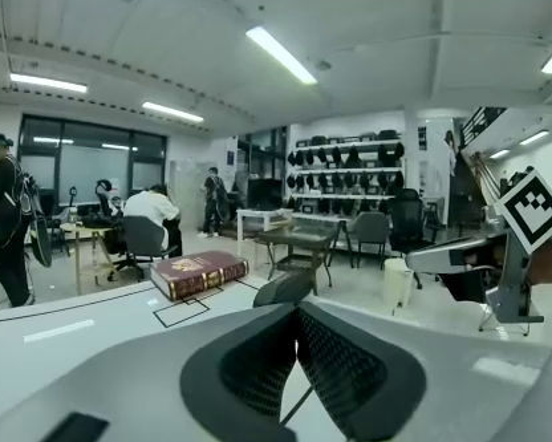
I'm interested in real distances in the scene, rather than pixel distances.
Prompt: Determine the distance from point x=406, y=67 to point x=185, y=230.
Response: 5.57 m.

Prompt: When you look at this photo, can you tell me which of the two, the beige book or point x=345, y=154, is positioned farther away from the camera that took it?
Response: No beige book in view.

